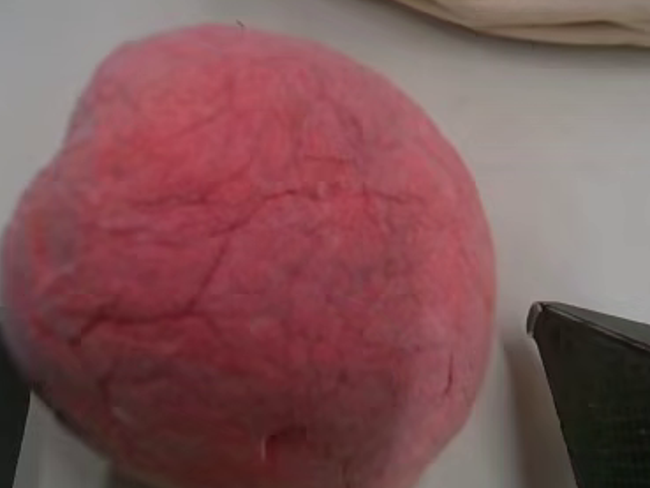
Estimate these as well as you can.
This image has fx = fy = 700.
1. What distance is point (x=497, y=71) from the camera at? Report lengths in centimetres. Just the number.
14.7
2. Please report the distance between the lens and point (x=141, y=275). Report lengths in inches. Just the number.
2.6
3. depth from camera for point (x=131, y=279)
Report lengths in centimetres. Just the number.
6.6
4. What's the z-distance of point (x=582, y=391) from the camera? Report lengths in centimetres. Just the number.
9.1
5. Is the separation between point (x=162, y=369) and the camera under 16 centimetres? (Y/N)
Y
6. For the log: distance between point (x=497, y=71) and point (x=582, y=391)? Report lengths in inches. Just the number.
3.0
